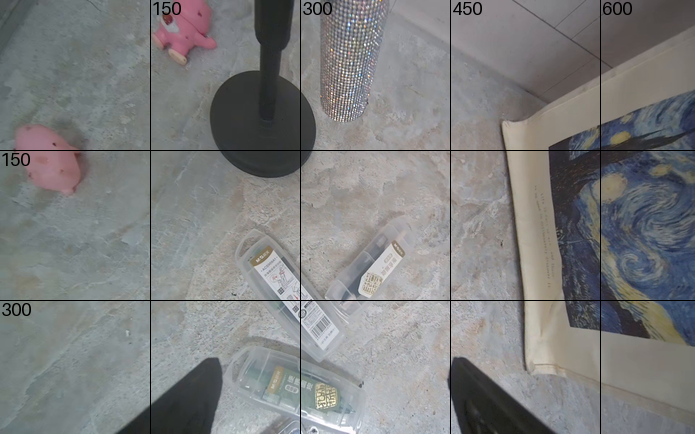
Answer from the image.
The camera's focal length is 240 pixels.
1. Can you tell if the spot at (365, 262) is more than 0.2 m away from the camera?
Yes.
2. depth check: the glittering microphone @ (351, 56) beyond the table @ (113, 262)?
No.
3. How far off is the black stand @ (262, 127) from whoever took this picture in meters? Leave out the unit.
0.26
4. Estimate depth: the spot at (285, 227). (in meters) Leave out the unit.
0.26
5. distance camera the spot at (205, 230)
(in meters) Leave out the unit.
0.24
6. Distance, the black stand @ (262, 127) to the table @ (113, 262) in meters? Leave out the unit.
0.18
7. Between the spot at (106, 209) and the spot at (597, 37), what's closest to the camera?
spot at (106, 209)
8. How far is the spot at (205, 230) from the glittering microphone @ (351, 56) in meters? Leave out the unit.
0.19
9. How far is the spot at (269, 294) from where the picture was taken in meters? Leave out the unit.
0.23
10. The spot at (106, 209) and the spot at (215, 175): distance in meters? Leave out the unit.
0.09
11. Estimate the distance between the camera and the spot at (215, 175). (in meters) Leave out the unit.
0.25
